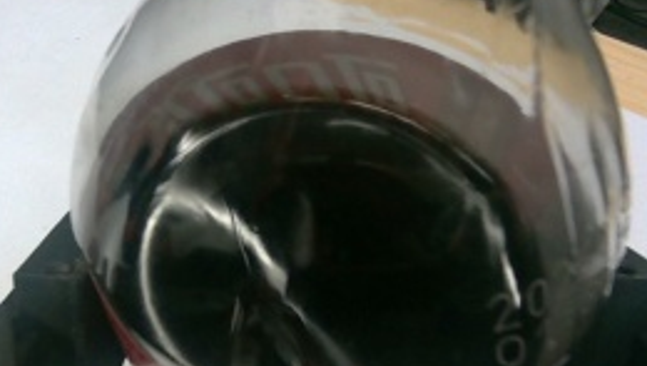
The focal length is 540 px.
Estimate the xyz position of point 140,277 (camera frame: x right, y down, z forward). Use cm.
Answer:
(-2.2, 1.1, 6.2)

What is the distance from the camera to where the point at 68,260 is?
73 millimetres

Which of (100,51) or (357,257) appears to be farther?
(100,51)

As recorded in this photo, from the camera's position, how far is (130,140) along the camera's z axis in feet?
0.212

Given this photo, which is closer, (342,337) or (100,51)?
(342,337)

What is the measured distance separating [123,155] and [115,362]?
36mm

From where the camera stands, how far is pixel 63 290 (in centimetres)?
6.9

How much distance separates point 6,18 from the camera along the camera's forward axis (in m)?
0.297

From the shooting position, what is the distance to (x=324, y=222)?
0.063 metres

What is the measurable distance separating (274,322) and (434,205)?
0.023m

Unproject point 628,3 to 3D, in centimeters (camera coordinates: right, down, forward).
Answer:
(81.3, -48.2, 155.2)

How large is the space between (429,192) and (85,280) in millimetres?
47

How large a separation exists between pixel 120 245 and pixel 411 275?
0.035 meters

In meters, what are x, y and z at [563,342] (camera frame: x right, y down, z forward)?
(0.028, 0.019, 0.068)

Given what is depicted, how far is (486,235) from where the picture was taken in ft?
0.215

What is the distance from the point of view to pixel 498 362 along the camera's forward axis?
0.063 meters

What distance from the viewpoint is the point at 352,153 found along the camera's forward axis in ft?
0.214

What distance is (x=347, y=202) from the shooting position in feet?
0.210

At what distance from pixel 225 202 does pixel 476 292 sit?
0.101 feet
